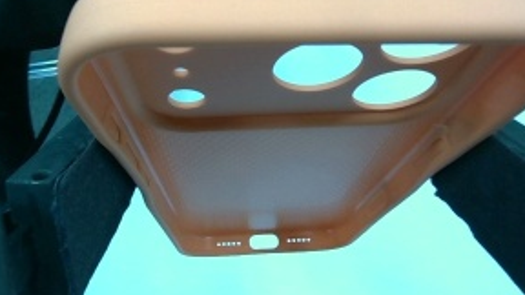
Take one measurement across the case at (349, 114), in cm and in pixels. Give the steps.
Actual span ≈ 7.0 cm
Edge pixels: (81, 114), (514, 114)
Apparent span = 514 − 81 = 433 px
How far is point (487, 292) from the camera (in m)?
0.26
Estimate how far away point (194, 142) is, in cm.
8.3
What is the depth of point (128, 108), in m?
0.07
